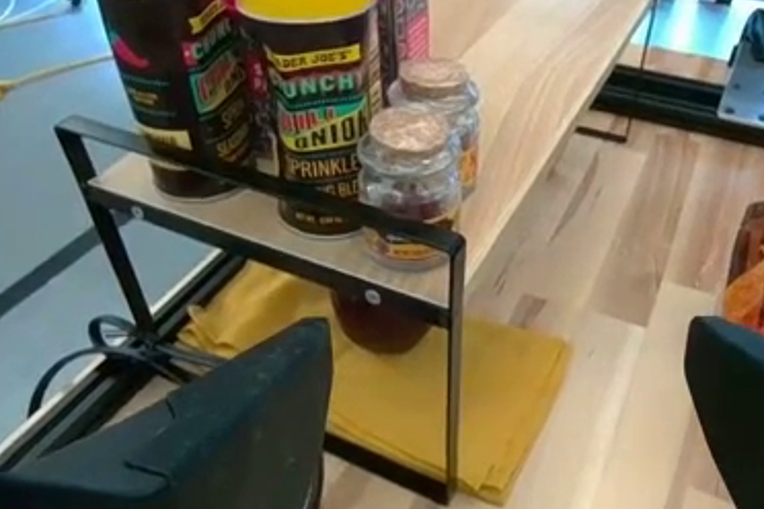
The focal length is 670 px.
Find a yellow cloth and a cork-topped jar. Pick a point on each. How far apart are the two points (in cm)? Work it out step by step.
Yellow cloth: pixel (387, 386), depth: about 40.2 cm
Cork-topped jar: pixel (434, 83), depth: about 28.3 cm
Difference in the image plane: about 15.8 cm
Depth difference = 40.2 - 28.3 = 11.9 cm
Total distance = sqrt(difference in the image plane^2 + depth difference^2) = sqrt(15.8^2 + 11.9^2) = 19.8 cm
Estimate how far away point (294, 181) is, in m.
0.286
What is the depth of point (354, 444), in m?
0.378
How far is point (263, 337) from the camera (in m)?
0.424
